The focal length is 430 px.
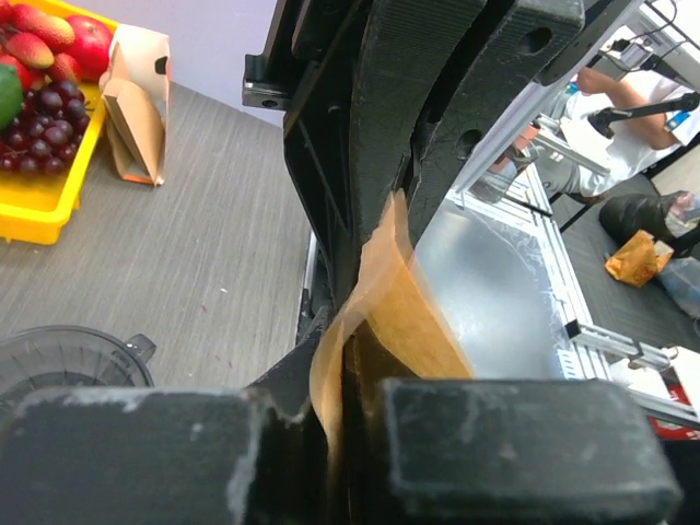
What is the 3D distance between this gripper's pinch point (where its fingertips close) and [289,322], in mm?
391

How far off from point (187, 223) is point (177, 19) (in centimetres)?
34.1

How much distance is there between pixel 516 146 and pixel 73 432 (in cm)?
95.8

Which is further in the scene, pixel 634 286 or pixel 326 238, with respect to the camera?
pixel 634 286

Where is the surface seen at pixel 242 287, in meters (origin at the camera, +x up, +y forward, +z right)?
(-0.027, 0.528, -0.134)

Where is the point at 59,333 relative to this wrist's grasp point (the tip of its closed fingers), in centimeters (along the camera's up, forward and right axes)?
(-2.3, 10.5, -17.1)

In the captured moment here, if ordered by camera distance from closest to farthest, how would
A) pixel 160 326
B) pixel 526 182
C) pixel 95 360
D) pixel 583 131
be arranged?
pixel 95 360
pixel 160 326
pixel 526 182
pixel 583 131

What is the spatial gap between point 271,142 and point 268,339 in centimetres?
35.8

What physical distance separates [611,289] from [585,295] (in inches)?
13.34

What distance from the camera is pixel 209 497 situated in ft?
0.096

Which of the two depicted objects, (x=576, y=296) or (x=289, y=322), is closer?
(x=289, y=322)

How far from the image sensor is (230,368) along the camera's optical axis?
46.4 cm

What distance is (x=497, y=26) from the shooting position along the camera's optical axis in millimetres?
96

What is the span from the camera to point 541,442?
32mm

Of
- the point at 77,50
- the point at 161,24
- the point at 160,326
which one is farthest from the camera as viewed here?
the point at 161,24

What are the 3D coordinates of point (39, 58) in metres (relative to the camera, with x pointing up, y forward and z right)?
(0.225, 0.463, -0.339)

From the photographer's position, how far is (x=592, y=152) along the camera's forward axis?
1308 mm

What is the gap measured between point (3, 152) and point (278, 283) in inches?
12.78

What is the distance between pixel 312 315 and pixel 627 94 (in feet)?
3.955

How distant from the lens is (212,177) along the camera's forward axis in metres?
0.606

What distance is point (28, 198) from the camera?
459 millimetres

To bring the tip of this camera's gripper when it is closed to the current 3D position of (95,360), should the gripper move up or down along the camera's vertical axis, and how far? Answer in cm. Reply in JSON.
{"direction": "down", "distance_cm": 4.2}

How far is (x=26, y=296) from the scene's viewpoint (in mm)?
411

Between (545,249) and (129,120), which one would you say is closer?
(129,120)

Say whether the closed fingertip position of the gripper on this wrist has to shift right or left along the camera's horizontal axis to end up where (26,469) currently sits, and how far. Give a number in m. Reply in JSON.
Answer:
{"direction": "left", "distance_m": 0.020}

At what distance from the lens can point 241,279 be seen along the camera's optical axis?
533 millimetres

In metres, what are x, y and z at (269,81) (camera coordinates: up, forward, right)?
(0.066, 0.153, -0.029)
